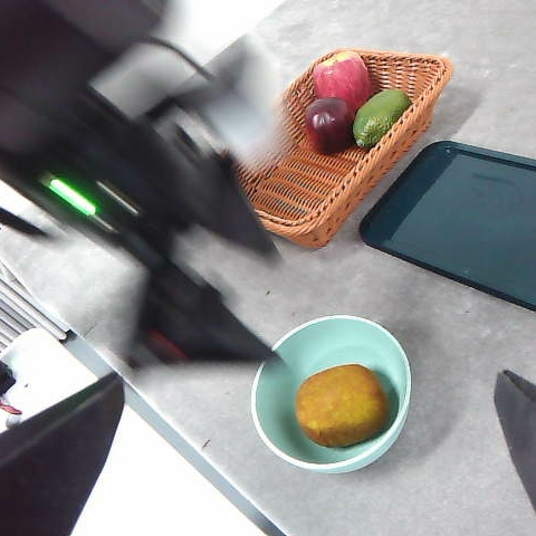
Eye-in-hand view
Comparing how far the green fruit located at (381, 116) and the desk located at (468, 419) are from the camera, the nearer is the desk.
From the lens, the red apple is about 59.8cm away.
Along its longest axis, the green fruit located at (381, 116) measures 7.5cm.
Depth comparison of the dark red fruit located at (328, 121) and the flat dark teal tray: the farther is the dark red fruit.
